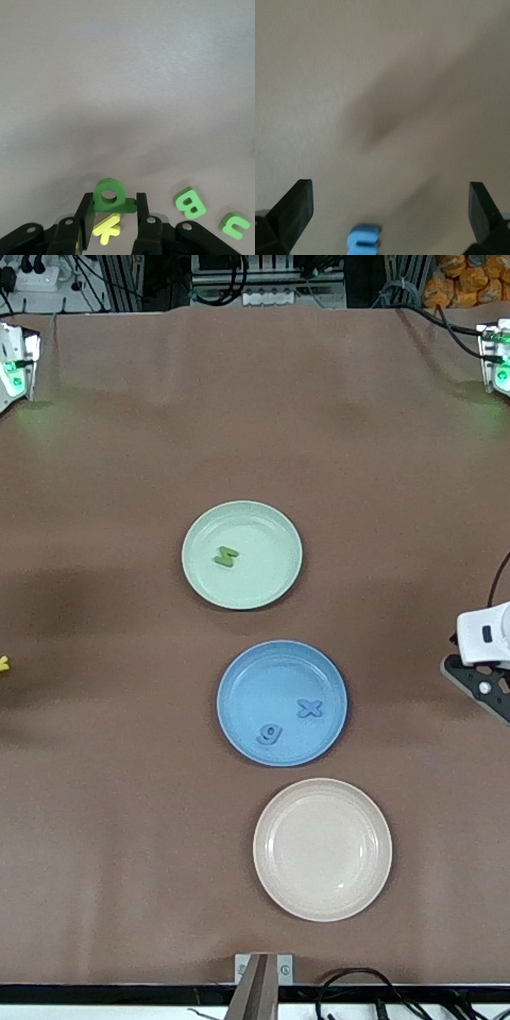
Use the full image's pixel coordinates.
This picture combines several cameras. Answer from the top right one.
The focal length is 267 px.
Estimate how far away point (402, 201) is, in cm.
21.8
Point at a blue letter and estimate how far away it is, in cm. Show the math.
Location: (364, 238)
Opposite edges: (347, 239), (377, 239)
Size in the image = 377 − 347 = 30 px
Actual size ≈ 2.5 cm
Depth = focal length × actual size / size in the image = 267 × 2.5 / 30 = 22.2 cm
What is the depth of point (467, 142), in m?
0.210
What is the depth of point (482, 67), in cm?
20.0
